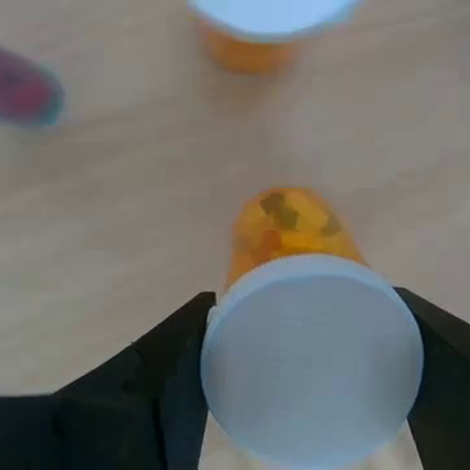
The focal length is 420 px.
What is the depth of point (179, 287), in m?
0.161
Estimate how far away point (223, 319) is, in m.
0.076
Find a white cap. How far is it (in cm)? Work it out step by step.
Location: (311, 360)
Edge pixels: (201, 360), (422, 360)
Size in pixels = 422 - 201 = 221 px
True size ≈ 4.2 cm
Distance from the camera = focal length × true size / size in pixels = 420 × 4.2 / 221 = 8.0 cm
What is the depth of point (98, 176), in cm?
15.1
